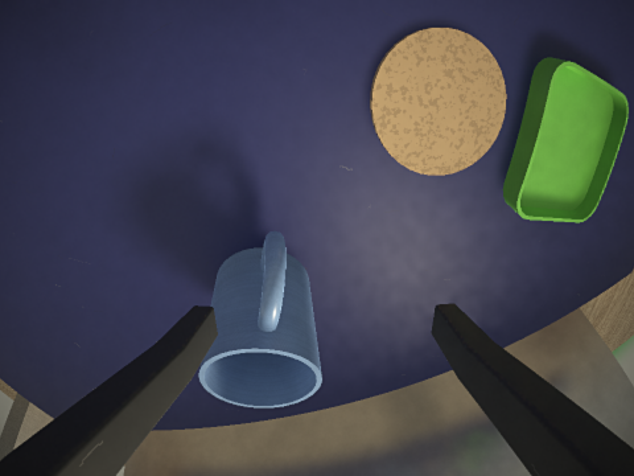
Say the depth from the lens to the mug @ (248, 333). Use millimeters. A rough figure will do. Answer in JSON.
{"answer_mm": 144}
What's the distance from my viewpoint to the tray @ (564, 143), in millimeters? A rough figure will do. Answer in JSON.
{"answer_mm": 175}
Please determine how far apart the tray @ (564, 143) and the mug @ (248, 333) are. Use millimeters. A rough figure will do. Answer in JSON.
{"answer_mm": 254}
